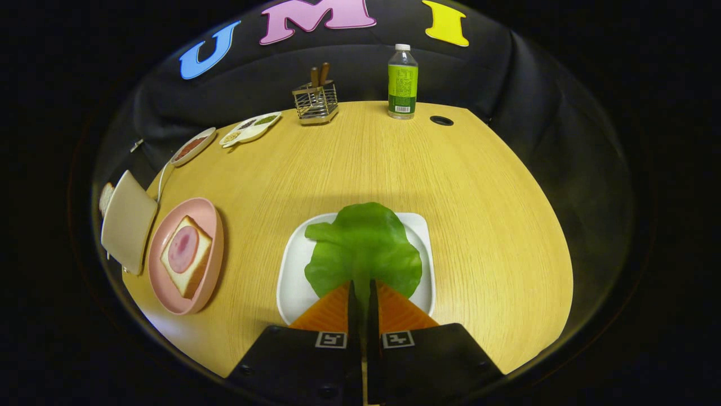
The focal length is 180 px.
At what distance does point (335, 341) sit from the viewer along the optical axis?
0.06 m

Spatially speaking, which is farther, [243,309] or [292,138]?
[292,138]

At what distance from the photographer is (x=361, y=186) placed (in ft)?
0.76

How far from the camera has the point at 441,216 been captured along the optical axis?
0.647ft

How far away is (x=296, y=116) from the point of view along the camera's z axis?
0.44 m

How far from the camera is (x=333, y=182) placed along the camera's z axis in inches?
9.49

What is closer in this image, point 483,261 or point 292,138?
point 483,261

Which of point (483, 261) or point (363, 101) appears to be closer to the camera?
point (483, 261)

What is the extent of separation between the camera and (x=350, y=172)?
25.4 centimetres

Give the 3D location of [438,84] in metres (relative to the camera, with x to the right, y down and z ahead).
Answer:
(0.256, -0.506, 0.464)

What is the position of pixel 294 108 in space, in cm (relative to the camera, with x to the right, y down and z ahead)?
(-23.4, -38.7, 49.2)

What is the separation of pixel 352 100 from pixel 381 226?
0.57 metres

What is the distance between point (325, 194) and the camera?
0.745ft

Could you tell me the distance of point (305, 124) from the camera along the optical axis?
15.01 inches

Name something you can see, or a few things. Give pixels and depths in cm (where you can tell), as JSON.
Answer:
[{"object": "pink plate", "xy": [212, 225]}, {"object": "small bowl", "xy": [193, 146]}, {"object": "green-labelled bottle", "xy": [403, 84], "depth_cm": 28.8}, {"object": "wire holder", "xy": [316, 101]}, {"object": "green lettuce leaf", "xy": [363, 248], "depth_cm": 16.1}, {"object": "white square tray", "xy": [296, 277], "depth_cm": 15.5}]

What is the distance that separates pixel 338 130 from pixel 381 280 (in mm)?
334

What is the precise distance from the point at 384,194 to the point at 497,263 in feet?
0.53

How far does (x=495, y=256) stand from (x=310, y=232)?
0.20m
